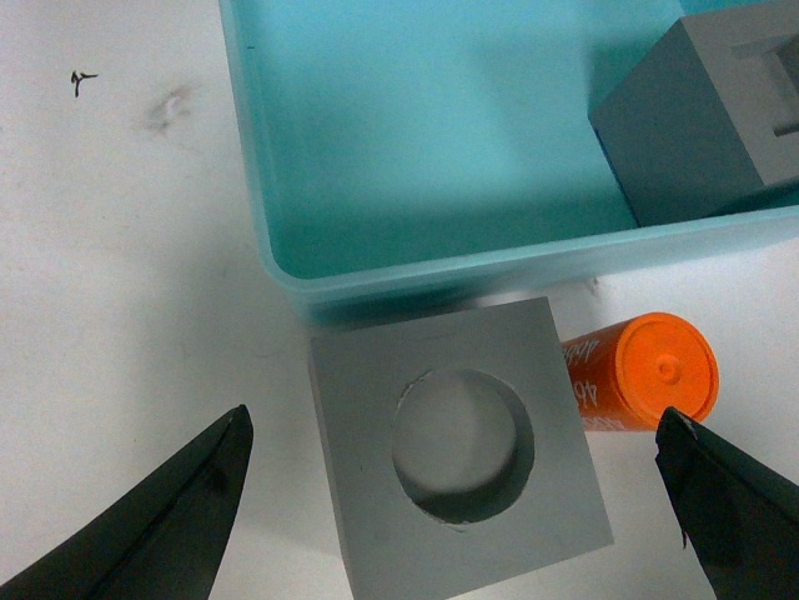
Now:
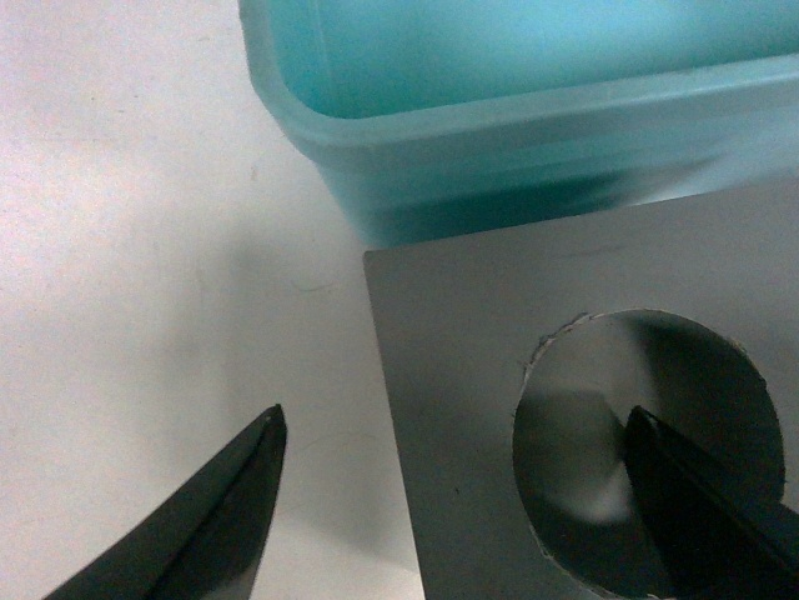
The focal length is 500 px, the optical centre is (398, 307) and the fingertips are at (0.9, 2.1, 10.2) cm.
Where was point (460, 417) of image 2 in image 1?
[363, 428]
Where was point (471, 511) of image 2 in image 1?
[369, 479]
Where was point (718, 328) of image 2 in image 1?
[499, 379]
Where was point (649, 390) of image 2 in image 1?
[470, 409]
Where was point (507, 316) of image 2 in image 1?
[388, 373]
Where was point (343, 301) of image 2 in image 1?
[287, 364]
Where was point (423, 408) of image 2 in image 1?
[341, 424]
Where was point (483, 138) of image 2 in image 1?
[378, 283]
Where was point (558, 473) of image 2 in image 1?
[417, 460]
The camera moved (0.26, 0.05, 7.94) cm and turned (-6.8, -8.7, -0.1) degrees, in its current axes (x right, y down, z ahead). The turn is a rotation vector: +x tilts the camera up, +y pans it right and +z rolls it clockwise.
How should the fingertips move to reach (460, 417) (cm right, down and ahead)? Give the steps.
In image 1: (363, 428)
Lens distortion: small
Without the rotation = (363, 428) rotated by (6.8, 8.7, 0.1) degrees = (439, 367)
Parallax in y = 367 - 417 = -50 px
Pixels from centre = 367 - 307 = 60 px
Depth = (focal length × move down - pixels from centre × move ahead) / parallax = (500 × 0.05 - 60 × 7.94) / (-50) = (25 - 476.4) / (-50) = -451.4 / (-50) = 9.0 cm
Right of the camera = (x - centre x) × depth / focal length = (460 - 398) × 9.0 / 500 = 1.1 cm
Down from the camera = (y - centre y) × depth / focal length = (417 - 307) × 9.0 / 500 = 2.0 cm
From the fingertips = (right, down, depth) - fingertips = (1.1, 2.0, 9.0) - (0.9, 2.1, 10.2) = (0.2, -0.1, -1.2) cm
Would closing now pinch that exact spot? yes
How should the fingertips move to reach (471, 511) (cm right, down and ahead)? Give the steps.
In image 1: (369, 479)
Lens distortion: small
Without the rotation = (369, 479) rotated by (6.8, 8.7, 0.1) degrees = (445, 415)
Parallax in y = 415 - 511 = -96 px
Pixels from centre = 415 - 307 = 108 px
Depth = (focal length × move down - pixels from centre × move ahead) / parallax = (500 × 0.05 - 108 × 7.94) / (-96) = (25 - 857.52) / (-96) = -832.52 / (-96) = 8.7 cm
Right of the camera = (x - centre x) × depth / focal length = (471 - 398) × 8.7 / 500 = 1.3 cm
Down from the camera = (y - centre y) × depth / focal length = (511 - 307) × 8.7 / 500 = 3.5 cm
From the fingertips = (right, down, depth) - fingertips = (1.3, 3.5, 8.7) - (0.9, 2.1, 10.2) = (0.4, 1.4, -1.5) cm
Would closing now pinch that exact spot? yes
